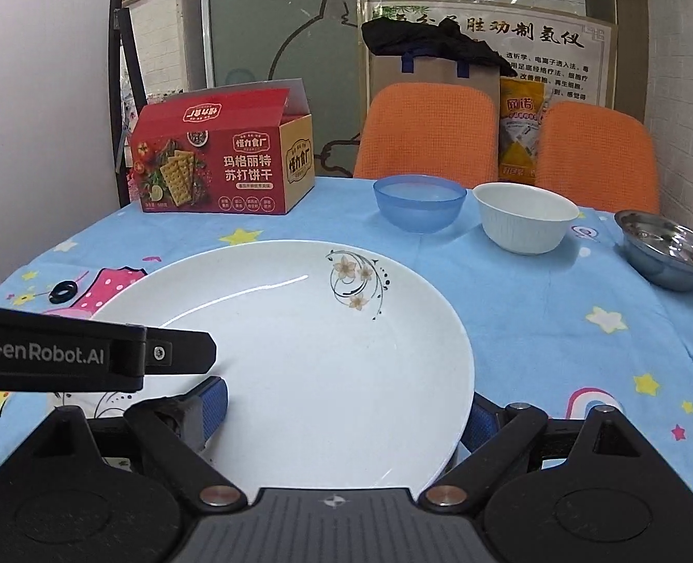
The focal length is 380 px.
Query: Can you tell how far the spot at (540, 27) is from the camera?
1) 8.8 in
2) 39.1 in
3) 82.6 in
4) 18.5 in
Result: 2)
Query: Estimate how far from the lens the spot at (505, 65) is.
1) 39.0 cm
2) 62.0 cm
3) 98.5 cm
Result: 3)
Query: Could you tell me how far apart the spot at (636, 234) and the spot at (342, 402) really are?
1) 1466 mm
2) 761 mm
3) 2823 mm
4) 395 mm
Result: 4)
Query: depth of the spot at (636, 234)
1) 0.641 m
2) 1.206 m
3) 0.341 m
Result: 3)
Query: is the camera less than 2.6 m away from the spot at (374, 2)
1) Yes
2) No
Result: 1)
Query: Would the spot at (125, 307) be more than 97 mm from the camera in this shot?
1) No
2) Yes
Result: 2)
